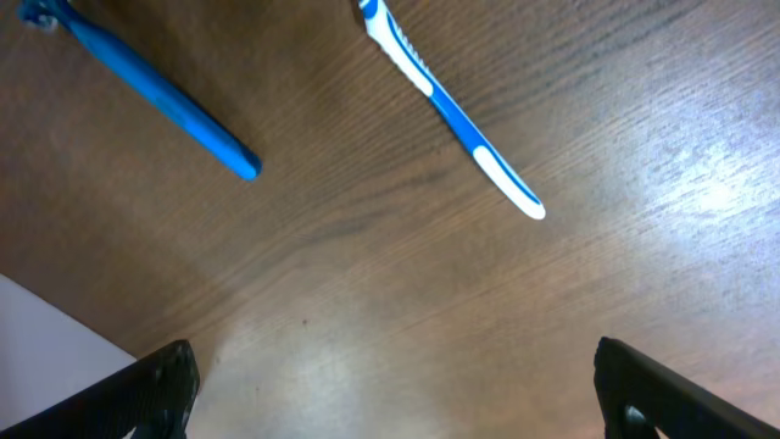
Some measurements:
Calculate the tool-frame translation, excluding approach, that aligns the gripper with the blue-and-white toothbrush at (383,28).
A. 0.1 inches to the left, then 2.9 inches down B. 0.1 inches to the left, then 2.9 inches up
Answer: B
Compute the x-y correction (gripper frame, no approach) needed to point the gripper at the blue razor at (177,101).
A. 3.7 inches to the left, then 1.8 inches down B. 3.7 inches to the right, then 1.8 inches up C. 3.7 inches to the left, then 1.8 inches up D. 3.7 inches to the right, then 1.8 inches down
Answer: C
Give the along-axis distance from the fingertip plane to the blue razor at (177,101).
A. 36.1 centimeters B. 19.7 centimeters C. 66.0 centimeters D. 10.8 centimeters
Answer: D
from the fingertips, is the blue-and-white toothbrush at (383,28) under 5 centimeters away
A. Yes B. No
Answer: B
